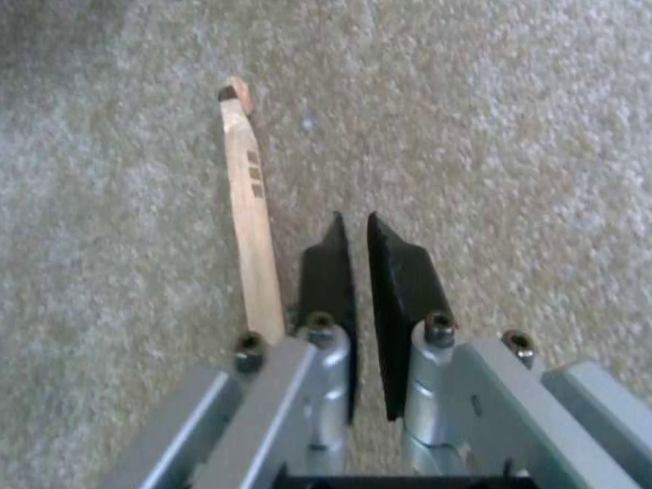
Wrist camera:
### Taking depth into account, what's the distance between point (132, 307) and point (346, 157) (centimetres)?
12.1 cm

### Between point (408, 94) and point (579, 37), what's the distance (centimetres)?
9.0 cm

### How far away from the viewer does point (579, 37) sit (centimetres)?
18.2 cm

### Distance of point (26, 177) relative to point (541, 113) (centimetres)?
28.2 cm

### Does point (132, 307) lie beyond 9 cm of the camera? Reply YES or NO.
YES

### camera to point (408, 94) distance pls
I need it in centimetres.
18.9 cm

